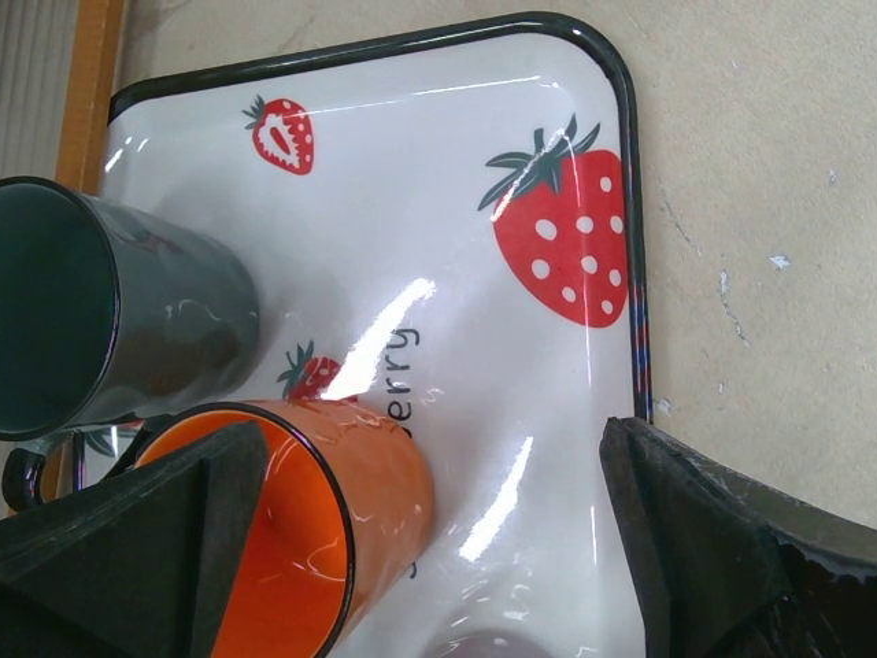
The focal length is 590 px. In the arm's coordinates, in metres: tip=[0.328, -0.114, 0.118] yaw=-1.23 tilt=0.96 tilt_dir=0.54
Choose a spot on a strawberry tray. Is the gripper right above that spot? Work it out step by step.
Strawberry tray: at (407, 167)
Where the gripper would land: (512, 417)
Offset right in the image ≈ -0.045 m
Offset up in the image ≈ 0.108 m
Image right, in the arm's axes = (cos(yaw), sin(yaw)) = (cos(-1.23), sin(-1.23)) = (0.334, -0.942)
Image up, in the arm's axes = (-sin(yaw), cos(yaw)) = (0.942, 0.334)
Move = offset right × image right + offset up × image up = -0.045 × (0.334, -0.942) + 0.108 × (0.942, 0.334) = (0.087, 0.078) m
New position = tip + move = (0.328, -0.114) + (0.087, 0.078) = (0.415, -0.036) m
Distance to move = √(0.087² + 0.078²) = 0.117 m
Lined up (within 0.02 m)? 0.117 ≥ 0.02, so no
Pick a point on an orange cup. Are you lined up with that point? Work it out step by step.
Orange cup: at (318, 544)
Where the gripper would land: (512, 417)
Offset right in the image ≈ -0.082 m
Offset up in the image ≈ -0.055 m
Image right, in the arm's axes = (cos(yaw), sin(yaw)) = (cos(-1.23), sin(-1.23)) = (0.334, -0.942)
Image up, in the arm's axes = (-sin(yaw), cos(yaw)) = (0.942, 0.334)
Move = offset right × image right + offset up × image up = -0.082 × (0.334, -0.942) + (-0.055) × (0.942, 0.334) = (-0.079, 0.059) m
New position = tip + move = (0.328, -0.114) + (-0.079, 0.059) = (0.249, -0.055) m
Distance to move = √((-0.079)² + 0.059²) = 0.099 m
Lined up (within 0.02 m)? 0.099 ≥ 0.02, so no
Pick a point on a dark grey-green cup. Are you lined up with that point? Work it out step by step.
Dark grey-green cup: at (88, 305)
Where the gripper would land: (512, 417)
Offset right in the image ≈ -0.189 m
Offset up in the image ≈ 0.049 m
Image right, in the arm's axes = (cos(yaw), sin(yaw)) = (cos(-1.23), sin(-1.23)) = (0.334, -0.942)
Image up, in the arm's axes = (-sin(yaw), cos(yaw)) = (0.942, 0.334)
Move = offset right × image right + offset up × image up = -0.189 × (0.334, -0.942) + 0.049 × (0.942, 0.334) = (-0.017, 0.194) m
New position = tip + move = (0.328, -0.114) + (-0.017, 0.194) = (0.311, 0.080) m
Distance to move = √((-0.017)² + 0.194²) = 0.195 m
Lined up (within 0.02 m)? 0.195 ≥ 0.02, so no
